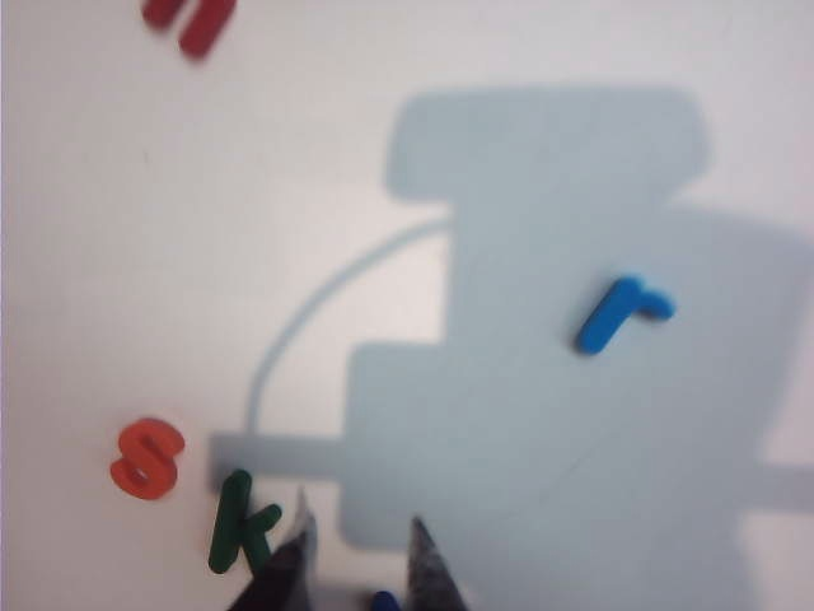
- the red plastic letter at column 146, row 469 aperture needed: 0.017 meters
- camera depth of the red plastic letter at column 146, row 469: 0.179 meters
